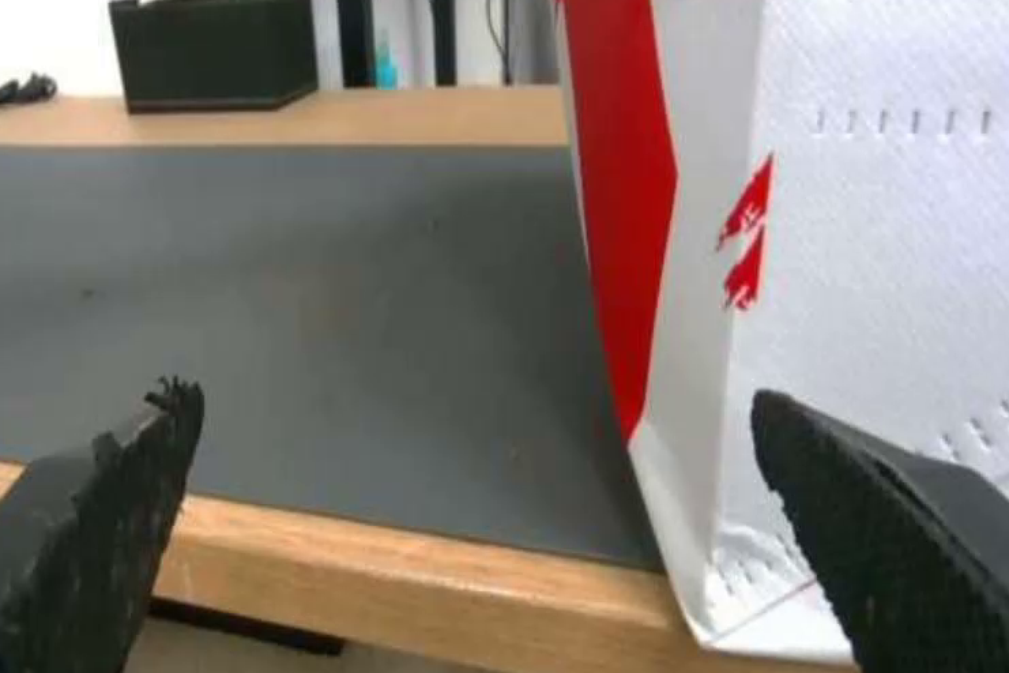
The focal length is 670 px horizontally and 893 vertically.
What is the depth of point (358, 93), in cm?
81.7
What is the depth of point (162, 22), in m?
0.754
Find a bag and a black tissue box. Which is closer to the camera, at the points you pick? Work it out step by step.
Bag: at (821, 108), depth ~ 15.7 cm
Black tissue box: at (236, 47), depth ~ 74.8 cm
Depths: 15.7 < 74.8
Closer to the camera: bag
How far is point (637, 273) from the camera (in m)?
0.197
